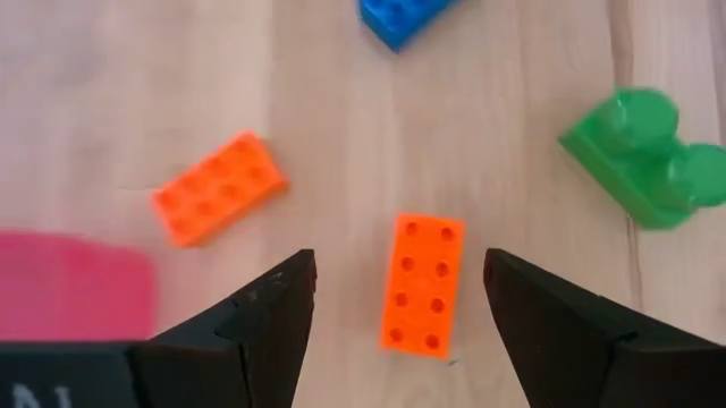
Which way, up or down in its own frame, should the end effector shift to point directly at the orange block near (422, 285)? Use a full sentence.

In the gripper's own frame, the vertical direction toward the orange block near (422, 285) is down.

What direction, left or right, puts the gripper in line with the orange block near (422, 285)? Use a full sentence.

To line up with the orange block near (422, 285), the gripper must shift right.

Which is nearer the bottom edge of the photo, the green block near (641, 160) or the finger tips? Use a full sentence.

The finger tips are nearer the bottom of the photo than the green block near (641, 160).

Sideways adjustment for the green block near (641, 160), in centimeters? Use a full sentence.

The lateral offset of the green block near (641, 160) from the gripper fingertips is 11.1 cm to the right.

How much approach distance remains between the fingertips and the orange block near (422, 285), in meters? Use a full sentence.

The approach depth from the fingertips to the orange block near (422, 285) is about 0.049 m.

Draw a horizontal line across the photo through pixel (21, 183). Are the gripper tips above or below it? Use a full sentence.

In the photo, the gripper tips are below pixel (21, 183).

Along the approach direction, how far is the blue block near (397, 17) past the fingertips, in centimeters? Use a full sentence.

The along-axis distance from the fingertips to the blue block near (397, 17) works out to 11.3 cm.

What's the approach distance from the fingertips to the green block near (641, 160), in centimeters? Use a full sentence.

Ignoring sideways offset, the green block near (641, 160) is ahead of the fingertips along the gripper's pointing direction by 6.1 cm.

